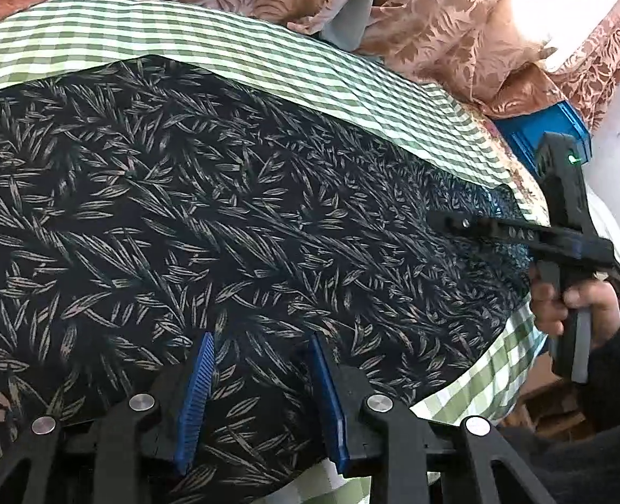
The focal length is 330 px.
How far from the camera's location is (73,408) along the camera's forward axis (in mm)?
67

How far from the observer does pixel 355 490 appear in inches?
4.70

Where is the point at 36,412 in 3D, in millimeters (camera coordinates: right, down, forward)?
(-72, 44, 59)

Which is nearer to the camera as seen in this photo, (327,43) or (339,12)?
(339,12)

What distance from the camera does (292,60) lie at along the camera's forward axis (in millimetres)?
367

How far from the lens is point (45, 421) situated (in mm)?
52

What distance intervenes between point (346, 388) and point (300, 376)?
3.4 cm

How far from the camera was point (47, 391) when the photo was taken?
6.5cm

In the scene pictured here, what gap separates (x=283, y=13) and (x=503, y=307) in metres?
0.509

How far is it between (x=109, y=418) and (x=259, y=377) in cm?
5.7

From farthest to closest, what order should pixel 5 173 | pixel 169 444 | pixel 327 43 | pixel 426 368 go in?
pixel 327 43, pixel 426 368, pixel 5 173, pixel 169 444

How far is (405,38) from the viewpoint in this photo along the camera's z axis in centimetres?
52.0

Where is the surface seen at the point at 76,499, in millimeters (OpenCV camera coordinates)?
(-51, 58, 46)

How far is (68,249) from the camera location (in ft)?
0.305

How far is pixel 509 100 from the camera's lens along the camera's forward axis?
2.513 ft

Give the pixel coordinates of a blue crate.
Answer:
[539,127]

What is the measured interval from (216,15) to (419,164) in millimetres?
316

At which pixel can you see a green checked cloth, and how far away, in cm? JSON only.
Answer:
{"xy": [208, 39], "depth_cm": 29.2}

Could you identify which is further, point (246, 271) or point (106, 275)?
point (246, 271)
